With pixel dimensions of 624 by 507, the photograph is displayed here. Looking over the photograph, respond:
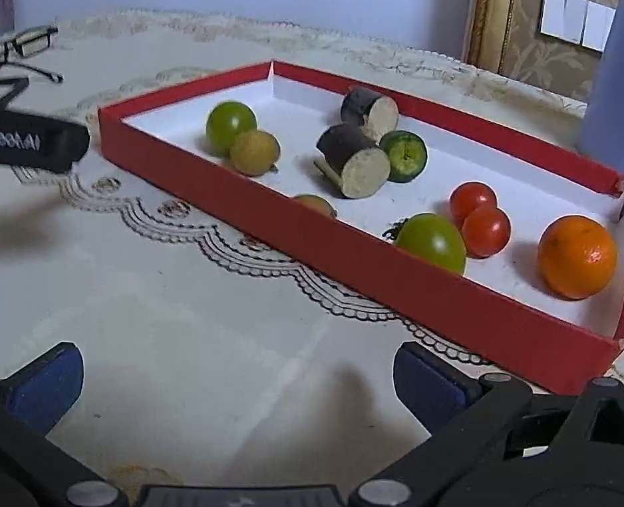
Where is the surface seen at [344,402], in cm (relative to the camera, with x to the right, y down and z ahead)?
(1.3, 5.3, 17.3)

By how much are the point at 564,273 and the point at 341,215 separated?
0.410 ft

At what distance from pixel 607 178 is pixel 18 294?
36.0 cm

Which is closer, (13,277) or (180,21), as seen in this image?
(13,277)

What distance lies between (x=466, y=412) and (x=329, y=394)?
3.91 inches

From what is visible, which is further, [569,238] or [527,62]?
[527,62]

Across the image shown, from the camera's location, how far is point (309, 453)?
0.503 ft

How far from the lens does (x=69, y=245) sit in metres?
0.228

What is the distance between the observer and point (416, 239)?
212mm

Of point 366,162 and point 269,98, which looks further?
point 269,98

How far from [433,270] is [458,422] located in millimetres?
115

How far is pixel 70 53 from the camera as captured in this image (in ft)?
1.772

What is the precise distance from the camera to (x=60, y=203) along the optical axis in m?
0.257

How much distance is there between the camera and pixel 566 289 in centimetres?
22.7

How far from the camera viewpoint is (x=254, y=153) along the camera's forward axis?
0.287 m

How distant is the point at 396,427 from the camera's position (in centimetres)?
16.6

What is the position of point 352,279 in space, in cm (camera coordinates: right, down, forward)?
(1.8, 1.1, 21.9)
